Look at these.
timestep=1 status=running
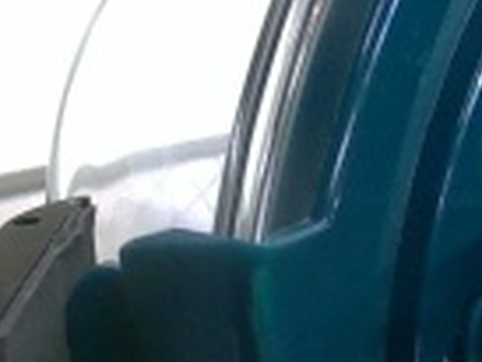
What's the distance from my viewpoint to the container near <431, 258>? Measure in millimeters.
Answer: 90 millimeters
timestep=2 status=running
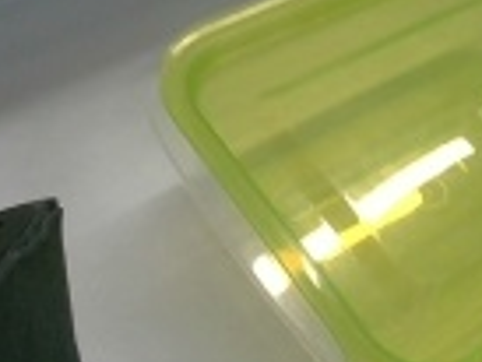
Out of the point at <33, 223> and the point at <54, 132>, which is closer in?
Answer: The point at <33, 223>
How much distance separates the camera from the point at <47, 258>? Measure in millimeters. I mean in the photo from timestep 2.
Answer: 100 millimeters
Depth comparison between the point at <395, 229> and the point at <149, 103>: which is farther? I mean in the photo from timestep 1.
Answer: The point at <149, 103>
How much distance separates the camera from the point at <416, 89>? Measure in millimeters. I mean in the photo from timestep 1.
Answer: 88 millimeters
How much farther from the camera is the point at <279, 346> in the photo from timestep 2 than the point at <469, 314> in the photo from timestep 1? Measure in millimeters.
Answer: 105 millimeters
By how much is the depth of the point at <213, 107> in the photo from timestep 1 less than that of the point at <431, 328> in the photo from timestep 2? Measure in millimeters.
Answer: 108 millimeters
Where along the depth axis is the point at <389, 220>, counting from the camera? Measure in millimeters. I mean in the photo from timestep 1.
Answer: 87 millimeters
